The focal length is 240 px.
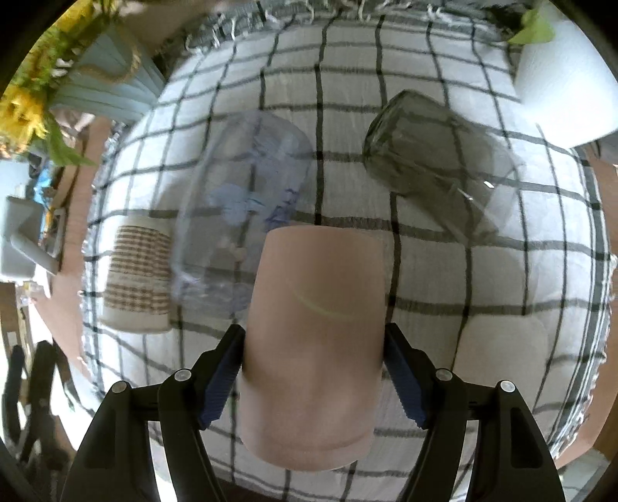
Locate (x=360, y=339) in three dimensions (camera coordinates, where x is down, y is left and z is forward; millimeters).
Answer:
(29, -18, 88)

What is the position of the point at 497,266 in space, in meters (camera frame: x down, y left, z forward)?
(0.001, -0.141, 0.142)

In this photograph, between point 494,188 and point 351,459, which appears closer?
point 351,459

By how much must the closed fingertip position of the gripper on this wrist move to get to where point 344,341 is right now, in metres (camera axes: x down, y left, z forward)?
(-0.008, -0.011, -0.044)

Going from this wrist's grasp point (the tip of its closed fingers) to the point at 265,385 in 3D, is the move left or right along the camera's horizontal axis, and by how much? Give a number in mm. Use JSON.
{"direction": "left", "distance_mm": 19}

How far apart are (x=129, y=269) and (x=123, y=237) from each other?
2.9 cm

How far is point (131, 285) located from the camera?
145 millimetres

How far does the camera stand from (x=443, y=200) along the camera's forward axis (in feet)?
0.38

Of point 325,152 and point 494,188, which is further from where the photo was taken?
point 325,152

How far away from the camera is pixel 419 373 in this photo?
0.236 feet

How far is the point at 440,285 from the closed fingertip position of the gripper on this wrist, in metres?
0.10

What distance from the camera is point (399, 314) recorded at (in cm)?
15.7

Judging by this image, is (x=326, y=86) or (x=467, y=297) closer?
(x=467, y=297)

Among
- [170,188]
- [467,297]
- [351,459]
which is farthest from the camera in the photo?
[170,188]

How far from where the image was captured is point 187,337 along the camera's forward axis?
19.2 centimetres

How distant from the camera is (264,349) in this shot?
0.09 metres

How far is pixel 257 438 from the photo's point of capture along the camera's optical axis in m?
0.08

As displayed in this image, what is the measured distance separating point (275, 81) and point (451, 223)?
21.4 centimetres

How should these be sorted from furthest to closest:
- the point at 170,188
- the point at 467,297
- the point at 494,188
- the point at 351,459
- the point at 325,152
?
the point at 170,188 → the point at 325,152 → the point at 467,297 → the point at 494,188 → the point at 351,459

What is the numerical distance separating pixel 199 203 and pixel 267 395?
0.10 metres

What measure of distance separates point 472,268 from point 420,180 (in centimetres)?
8.2

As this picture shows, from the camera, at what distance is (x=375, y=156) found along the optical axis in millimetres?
123

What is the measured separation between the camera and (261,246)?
12.6 centimetres

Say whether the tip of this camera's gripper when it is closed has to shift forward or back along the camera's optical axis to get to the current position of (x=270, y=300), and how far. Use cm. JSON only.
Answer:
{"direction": "back", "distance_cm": 3.8}

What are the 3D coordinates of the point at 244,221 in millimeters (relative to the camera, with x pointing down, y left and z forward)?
(-23, 35, 117)

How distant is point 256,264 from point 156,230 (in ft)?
0.36

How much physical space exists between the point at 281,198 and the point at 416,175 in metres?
0.08
